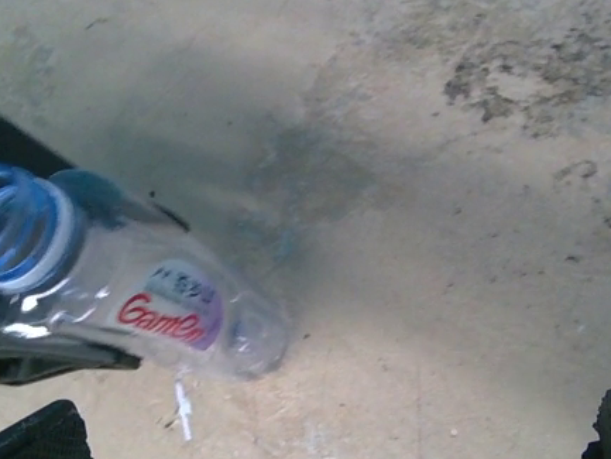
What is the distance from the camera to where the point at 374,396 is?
0.267m

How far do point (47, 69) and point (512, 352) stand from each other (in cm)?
44.0

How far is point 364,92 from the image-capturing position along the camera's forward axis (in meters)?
0.348

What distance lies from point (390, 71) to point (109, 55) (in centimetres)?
24.6

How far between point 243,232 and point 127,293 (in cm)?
17.5

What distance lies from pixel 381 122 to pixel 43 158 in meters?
0.200

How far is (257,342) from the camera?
0.261 m

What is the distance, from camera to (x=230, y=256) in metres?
0.333

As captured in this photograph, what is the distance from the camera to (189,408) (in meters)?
0.302

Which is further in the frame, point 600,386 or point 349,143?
point 349,143

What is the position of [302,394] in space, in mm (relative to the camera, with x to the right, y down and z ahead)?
(-1, 84, 281)

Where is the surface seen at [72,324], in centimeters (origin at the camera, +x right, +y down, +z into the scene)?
(-6.6, 2.7, 15.8)

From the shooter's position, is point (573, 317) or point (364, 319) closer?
point (573, 317)

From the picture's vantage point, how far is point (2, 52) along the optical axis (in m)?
0.525

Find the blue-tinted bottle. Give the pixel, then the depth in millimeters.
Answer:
[113,285], 160 millimeters

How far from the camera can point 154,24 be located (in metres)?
0.457

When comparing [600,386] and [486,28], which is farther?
[486,28]

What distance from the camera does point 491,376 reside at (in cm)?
25.1
